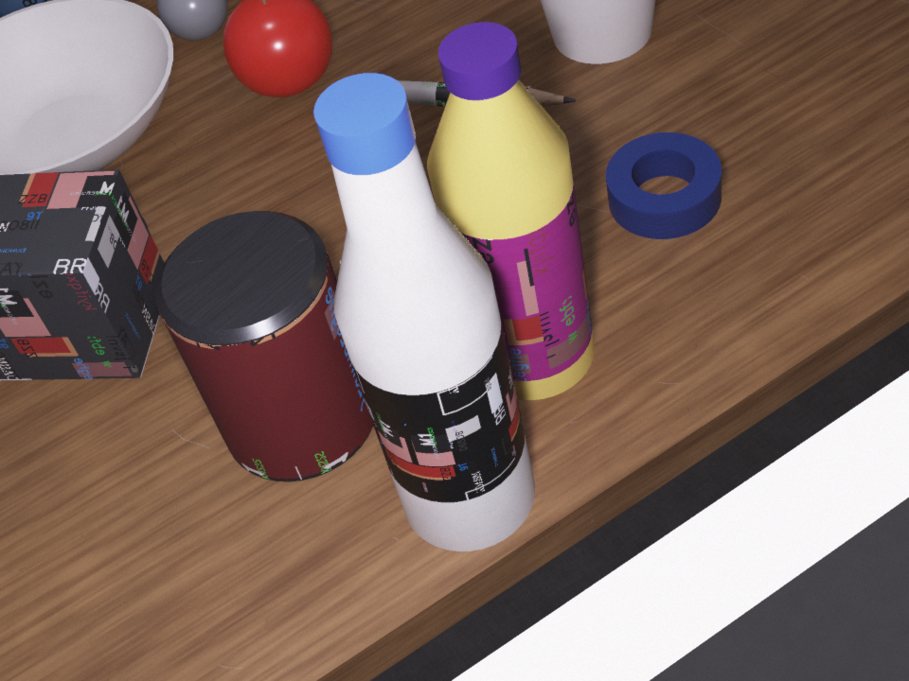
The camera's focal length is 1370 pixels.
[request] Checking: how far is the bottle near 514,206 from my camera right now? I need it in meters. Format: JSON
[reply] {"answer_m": 0.543}
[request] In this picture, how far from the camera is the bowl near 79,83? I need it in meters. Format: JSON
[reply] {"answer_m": 0.841}
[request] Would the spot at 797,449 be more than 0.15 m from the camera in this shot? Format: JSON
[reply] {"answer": true}
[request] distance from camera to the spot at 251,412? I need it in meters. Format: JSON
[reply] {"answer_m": 0.589}
